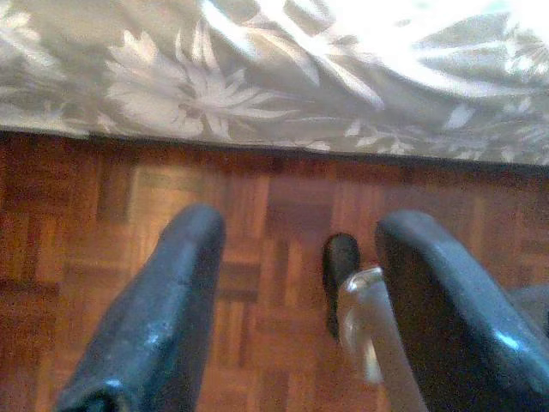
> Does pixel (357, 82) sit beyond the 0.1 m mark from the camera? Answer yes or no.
yes
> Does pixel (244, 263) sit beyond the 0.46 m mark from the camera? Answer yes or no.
yes
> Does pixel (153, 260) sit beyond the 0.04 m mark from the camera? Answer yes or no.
yes
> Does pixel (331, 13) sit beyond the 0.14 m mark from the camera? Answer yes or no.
yes
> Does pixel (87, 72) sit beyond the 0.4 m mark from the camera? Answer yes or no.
no
